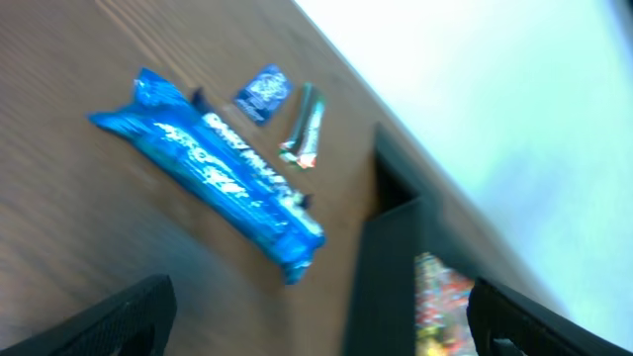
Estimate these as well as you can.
How do pixel 392,74 and pixel 108,97 compare, which is closer to the camera?
A: pixel 392,74
B: pixel 108,97
Answer: B: pixel 108,97
How do pixel 521,274 and pixel 480,296 compare, which is closer to the camera?
A: pixel 480,296
B: pixel 521,274
Answer: A: pixel 480,296
How do pixel 164,222 and pixel 581,182 compare, which is closer to the camera?
A: pixel 164,222
B: pixel 581,182
Answer: A: pixel 164,222
depth from camera for pixel 214,153
A: 22.2 cm
B: 35.8 cm
Answer: A: 22.2 cm
